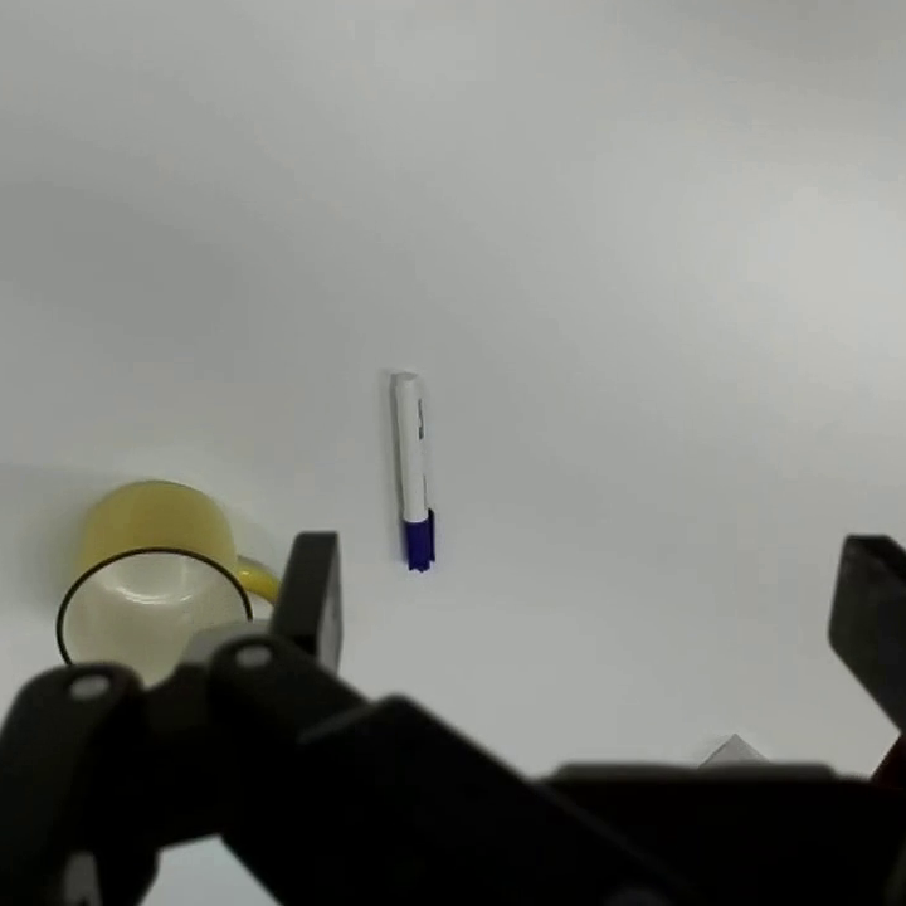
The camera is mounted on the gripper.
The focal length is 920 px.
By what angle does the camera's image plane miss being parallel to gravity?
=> About 59 deg
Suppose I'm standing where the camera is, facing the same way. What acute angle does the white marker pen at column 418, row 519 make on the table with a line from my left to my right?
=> About 89 deg
